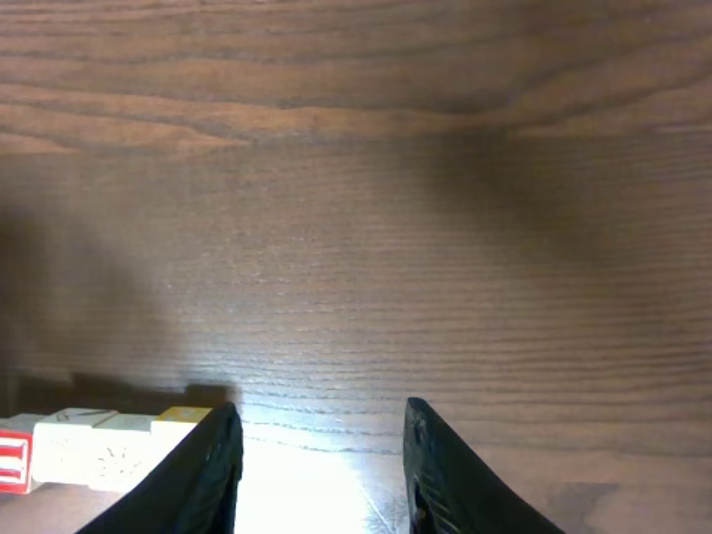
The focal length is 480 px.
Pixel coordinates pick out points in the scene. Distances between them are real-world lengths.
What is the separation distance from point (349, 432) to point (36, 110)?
0.844ft

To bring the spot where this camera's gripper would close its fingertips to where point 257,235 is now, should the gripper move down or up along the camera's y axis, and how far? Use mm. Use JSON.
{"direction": "up", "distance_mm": 52}

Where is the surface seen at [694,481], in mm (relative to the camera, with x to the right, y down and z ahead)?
(170, 108, 257)

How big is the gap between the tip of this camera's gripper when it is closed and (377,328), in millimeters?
166

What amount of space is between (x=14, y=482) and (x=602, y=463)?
11.75 inches

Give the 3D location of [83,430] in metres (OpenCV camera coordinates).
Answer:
(-0.135, 0.082, 0.227)

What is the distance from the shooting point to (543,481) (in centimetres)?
25.7

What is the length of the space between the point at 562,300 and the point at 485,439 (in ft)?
0.27

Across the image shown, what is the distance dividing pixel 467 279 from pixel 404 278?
0.109 ft

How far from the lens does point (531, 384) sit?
0.26m

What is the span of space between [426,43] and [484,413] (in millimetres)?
200

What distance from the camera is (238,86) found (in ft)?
0.87

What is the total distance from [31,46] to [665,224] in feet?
1.21

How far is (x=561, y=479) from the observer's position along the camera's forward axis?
0.843ft

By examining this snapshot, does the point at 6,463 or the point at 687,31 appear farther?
the point at 687,31

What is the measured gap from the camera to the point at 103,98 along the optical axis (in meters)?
0.27

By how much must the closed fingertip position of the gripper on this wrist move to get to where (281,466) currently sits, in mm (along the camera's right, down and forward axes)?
(-32, 73, 162)

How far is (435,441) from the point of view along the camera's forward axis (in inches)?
3.11

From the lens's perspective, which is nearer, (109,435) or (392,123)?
(109,435)

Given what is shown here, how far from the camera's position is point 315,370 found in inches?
10.18

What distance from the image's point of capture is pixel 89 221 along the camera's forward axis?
262 millimetres

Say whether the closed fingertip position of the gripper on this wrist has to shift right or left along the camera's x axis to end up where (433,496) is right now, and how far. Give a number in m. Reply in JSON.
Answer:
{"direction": "right", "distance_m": 0.021}

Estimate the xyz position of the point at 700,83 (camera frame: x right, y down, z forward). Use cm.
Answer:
(17.8, -9.5, 26.4)

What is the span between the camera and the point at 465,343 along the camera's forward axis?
0.26m
